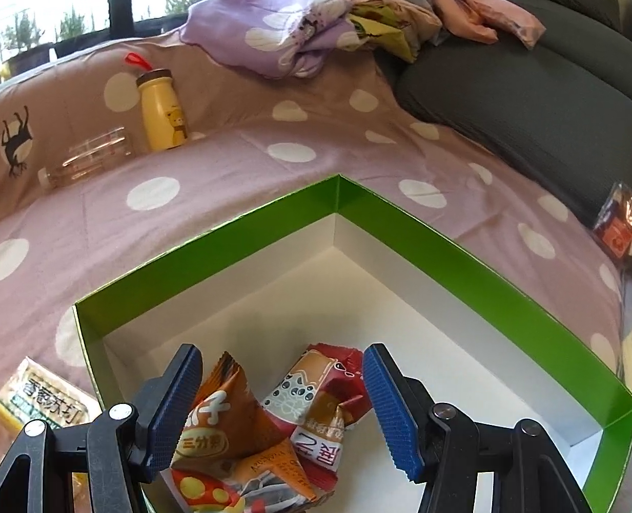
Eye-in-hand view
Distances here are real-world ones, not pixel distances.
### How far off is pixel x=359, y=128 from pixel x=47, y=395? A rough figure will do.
Pixel x=359, y=128 lies at a distance from pixel x=47, y=395 of about 61 cm.

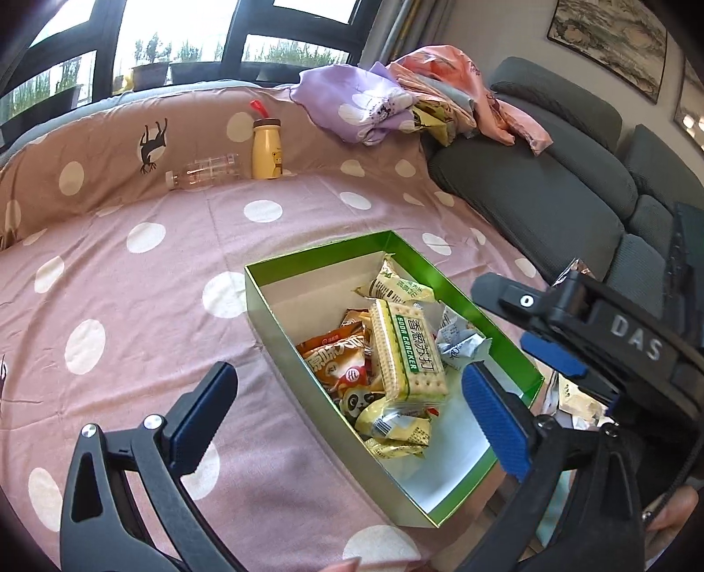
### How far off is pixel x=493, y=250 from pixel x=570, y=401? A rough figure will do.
Pixel x=493, y=250 lies at a distance from pixel x=570, y=401 of about 42 cm.

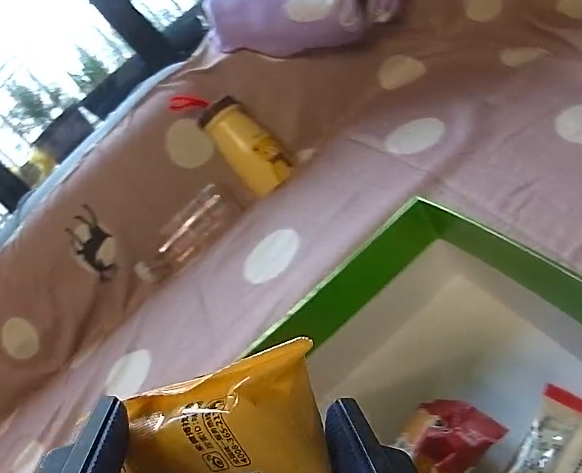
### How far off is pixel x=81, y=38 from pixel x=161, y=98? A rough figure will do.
Pixel x=81, y=38 lies at a distance from pixel x=161, y=98 of about 78 cm.

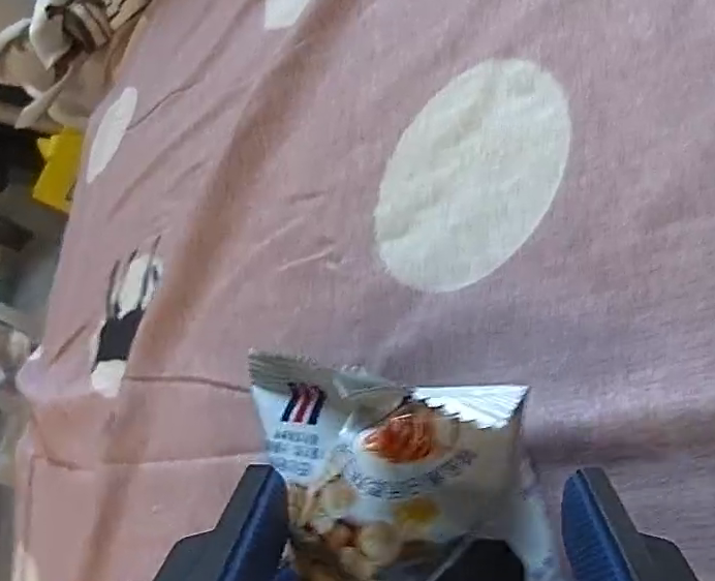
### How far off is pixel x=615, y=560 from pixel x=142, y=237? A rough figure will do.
Pixel x=615, y=560 lies at a distance from pixel x=142, y=237 of about 29 cm.

